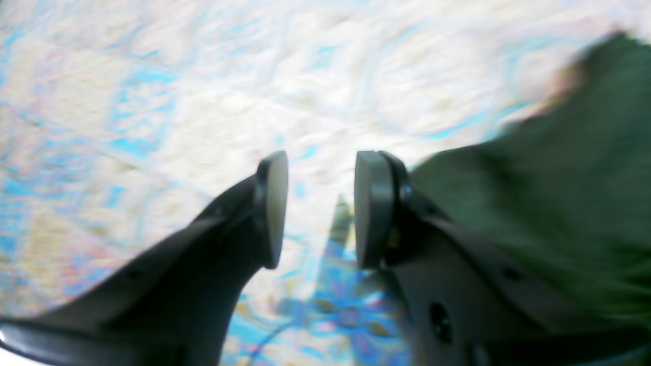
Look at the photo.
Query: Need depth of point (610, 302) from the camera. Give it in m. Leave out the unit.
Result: 0.153
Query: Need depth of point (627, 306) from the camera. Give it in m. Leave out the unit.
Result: 0.151
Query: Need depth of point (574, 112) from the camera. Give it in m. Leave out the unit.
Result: 0.167
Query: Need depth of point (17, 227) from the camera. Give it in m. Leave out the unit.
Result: 0.359
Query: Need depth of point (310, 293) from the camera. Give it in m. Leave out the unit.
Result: 0.219
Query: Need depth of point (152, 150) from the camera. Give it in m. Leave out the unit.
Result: 0.286
